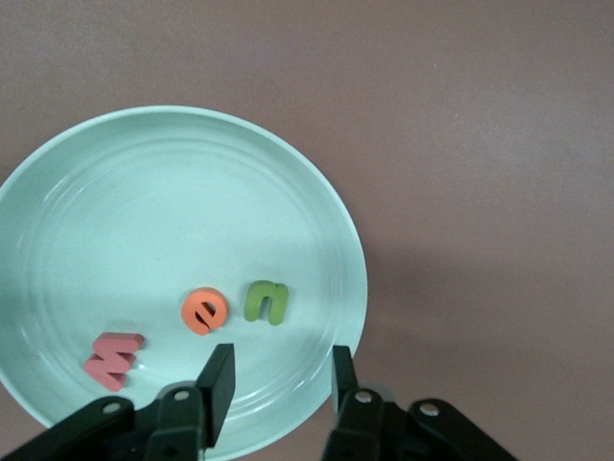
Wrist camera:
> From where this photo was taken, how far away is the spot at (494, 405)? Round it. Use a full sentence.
The z-distance from the camera to the spot at (494, 405) is 26 cm.
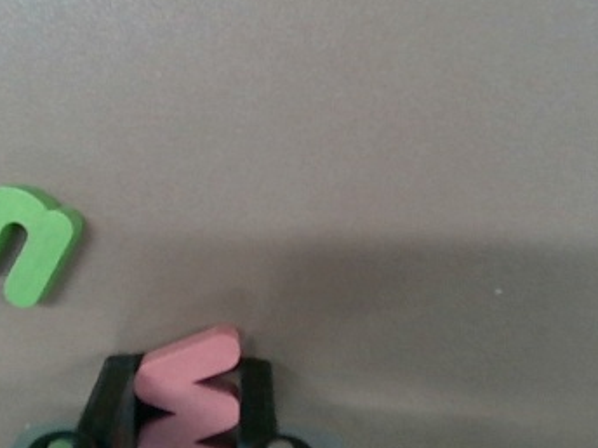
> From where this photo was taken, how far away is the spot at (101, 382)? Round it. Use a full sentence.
The z-distance from the camera to the spot at (101, 382) is 15 cm.
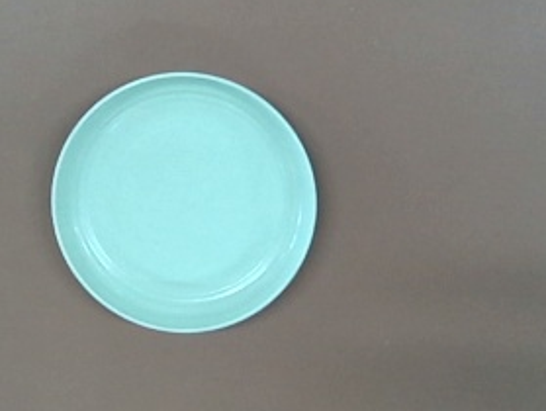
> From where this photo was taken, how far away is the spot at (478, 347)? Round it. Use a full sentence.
The z-distance from the camera to the spot at (478, 347) is 62 cm.
